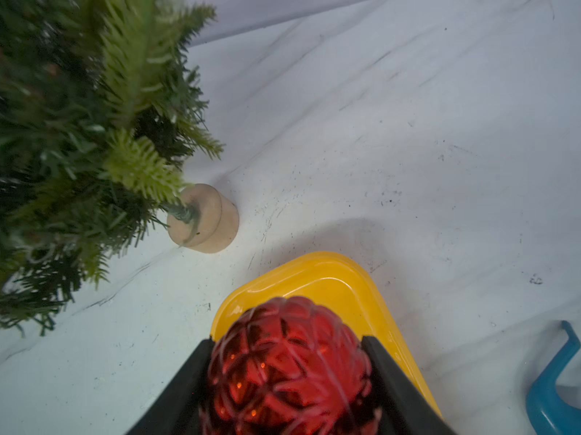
Q: How far from the camera would you say the red bumpy ball at (288, 376) is?
A) 6.5 centimeters
B) 13.9 centimeters
C) 29.9 centimeters
A: A)
Q: How far from the camera would you say the spot at (469, 227) is?
A) 47.0 centimeters
B) 26.6 centimeters
C) 83.0 centimeters
D) 146.6 centimeters
A: B)
Q: How far from the camera would you say the yellow tray at (322, 278) is?
A) 28.3 centimeters
B) 16.9 centimeters
A: A)
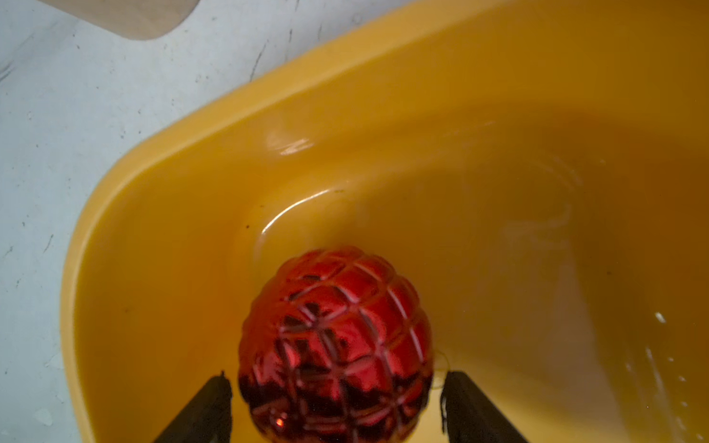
Q: How far from the camera would you say the red faceted ornament at (334, 356) is?
A) 7.7 centimeters
B) 3.9 centimeters
C) 2.0 centimeters
D) 1.0 centimeters
A: A)
Q: How far from the camera would you say the spot at (4, 99) is?
A) 26.4 centimeters
B) 10.8 centimeters
C) 16.9 centimeters
A: C)
Q: How far from the camera would you say the spot at (37, 350) is?
A) 18.4 centimeters
B) 31.7 centimeters
A: A)
